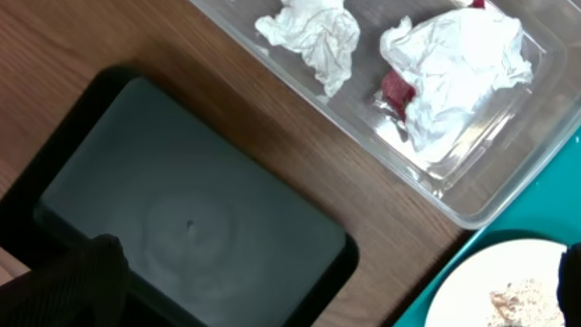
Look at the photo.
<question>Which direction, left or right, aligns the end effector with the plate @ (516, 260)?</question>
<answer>Right, as far as I can tell.</answer>
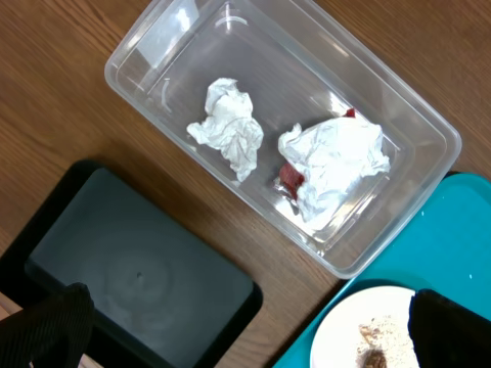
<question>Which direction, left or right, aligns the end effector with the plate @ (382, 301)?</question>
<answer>Right, as far as I can tell.</answer>
